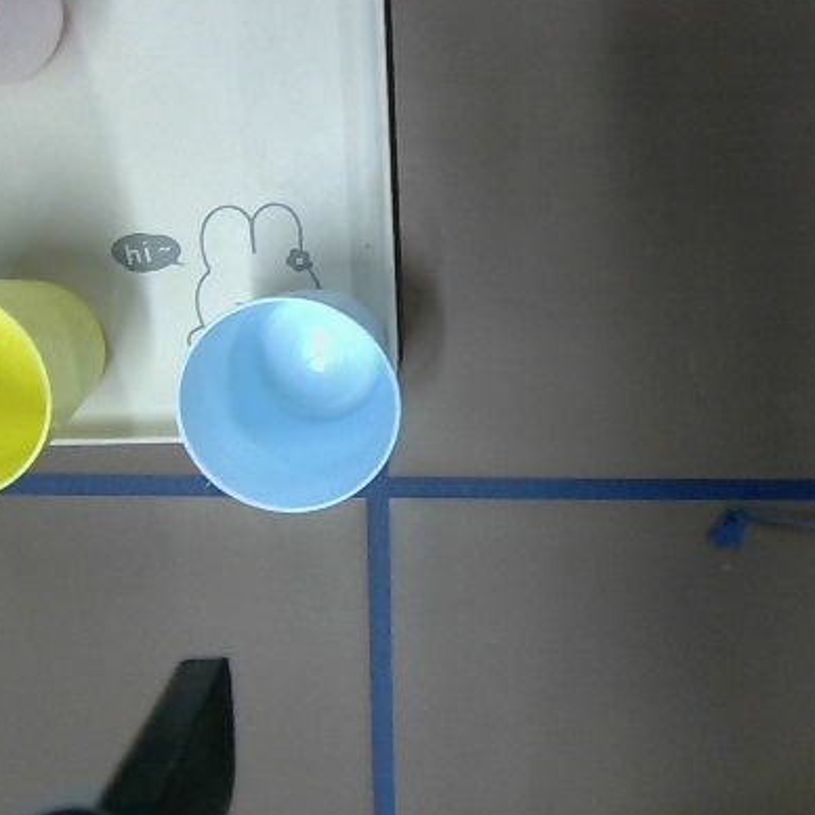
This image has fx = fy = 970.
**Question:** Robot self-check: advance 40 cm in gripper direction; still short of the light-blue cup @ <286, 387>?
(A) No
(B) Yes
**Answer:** A

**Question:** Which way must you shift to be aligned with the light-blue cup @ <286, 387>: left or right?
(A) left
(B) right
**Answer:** A

